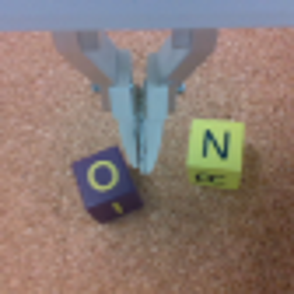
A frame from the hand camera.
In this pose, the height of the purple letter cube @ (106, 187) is 34 mm.
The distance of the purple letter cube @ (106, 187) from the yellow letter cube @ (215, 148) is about 73 mm.
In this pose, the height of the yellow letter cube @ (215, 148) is 34 mm.
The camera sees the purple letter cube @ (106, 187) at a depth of 233 mm.
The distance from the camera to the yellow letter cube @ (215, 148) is 235 mm.
